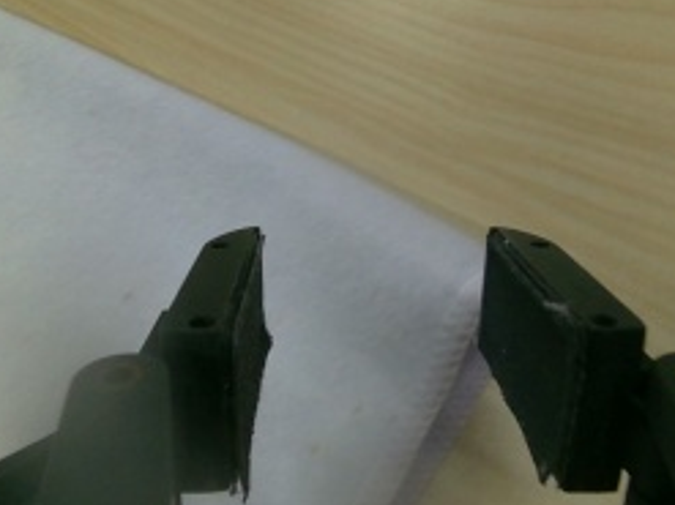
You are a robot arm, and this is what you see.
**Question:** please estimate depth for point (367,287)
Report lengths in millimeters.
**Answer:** 160 mm, roughly.

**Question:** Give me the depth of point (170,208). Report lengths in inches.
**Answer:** I'd estimate 7.2 in.

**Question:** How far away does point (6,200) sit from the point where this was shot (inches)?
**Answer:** Approximately 7.6 in.

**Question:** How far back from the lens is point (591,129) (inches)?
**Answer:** I'd say 7.1 in.

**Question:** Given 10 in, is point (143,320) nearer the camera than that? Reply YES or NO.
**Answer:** YES

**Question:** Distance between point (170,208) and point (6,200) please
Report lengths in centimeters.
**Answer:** Roughly 6.0 cm.

